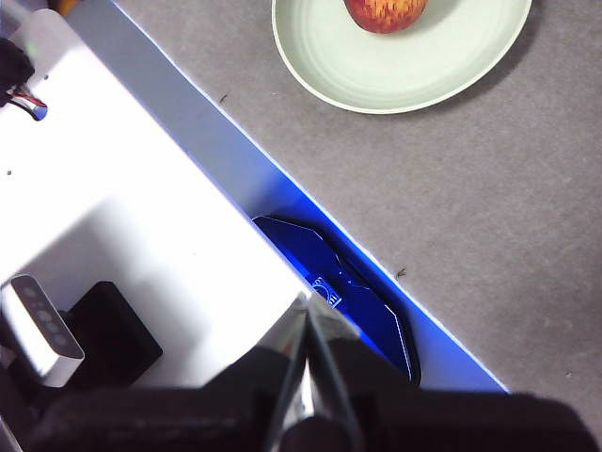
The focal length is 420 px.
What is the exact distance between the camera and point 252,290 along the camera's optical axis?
1.132 feet

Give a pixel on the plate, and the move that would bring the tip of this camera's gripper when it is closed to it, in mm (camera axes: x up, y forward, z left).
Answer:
(394,66), offset (153, 209, -69)

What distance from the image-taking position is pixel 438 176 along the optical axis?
325 millimetres

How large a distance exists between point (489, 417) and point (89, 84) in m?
0.466

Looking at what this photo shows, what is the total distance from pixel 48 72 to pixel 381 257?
0.386 metres

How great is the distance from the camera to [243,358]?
91 mm

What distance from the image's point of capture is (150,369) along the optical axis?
0.362 m

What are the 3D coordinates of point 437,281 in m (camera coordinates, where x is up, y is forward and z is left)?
(-0.042, 0.314, -0.096)

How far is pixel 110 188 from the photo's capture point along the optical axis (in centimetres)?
39.6

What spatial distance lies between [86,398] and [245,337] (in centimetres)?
29.5

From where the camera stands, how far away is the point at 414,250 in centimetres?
32.2

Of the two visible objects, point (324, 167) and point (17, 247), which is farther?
point (17, 247)

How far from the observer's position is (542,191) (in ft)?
1.001

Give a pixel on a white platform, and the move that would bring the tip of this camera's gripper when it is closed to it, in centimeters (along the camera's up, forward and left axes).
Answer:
(123, 198), offset (5.0, 25.7, 16.9)

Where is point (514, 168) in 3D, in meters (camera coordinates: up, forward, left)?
(0.041, 0.312, -0.151)

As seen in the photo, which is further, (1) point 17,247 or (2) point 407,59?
(1) point 17,247

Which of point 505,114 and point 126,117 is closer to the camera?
point 505,114

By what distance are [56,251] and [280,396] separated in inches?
15.69

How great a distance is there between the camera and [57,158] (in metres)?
0.417
